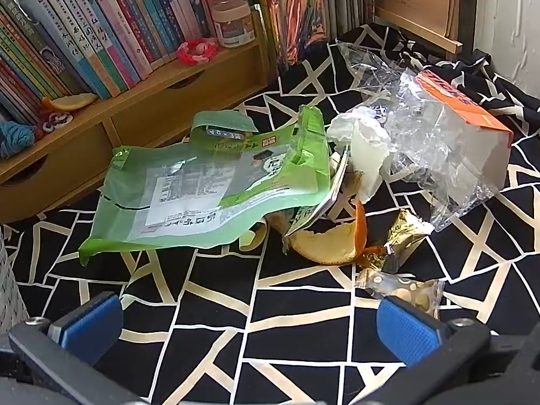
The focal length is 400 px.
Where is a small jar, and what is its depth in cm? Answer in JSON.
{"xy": [231, 18], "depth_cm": 47.9}
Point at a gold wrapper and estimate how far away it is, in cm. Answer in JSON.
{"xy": [407, 234], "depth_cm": 32.0}
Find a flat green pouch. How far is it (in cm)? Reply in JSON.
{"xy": [204, 191], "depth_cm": 42.7}
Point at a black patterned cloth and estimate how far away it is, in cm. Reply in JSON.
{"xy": [302, 342], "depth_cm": 29.4}
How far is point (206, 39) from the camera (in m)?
0.518
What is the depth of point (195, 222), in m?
0.385
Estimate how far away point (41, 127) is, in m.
0.444
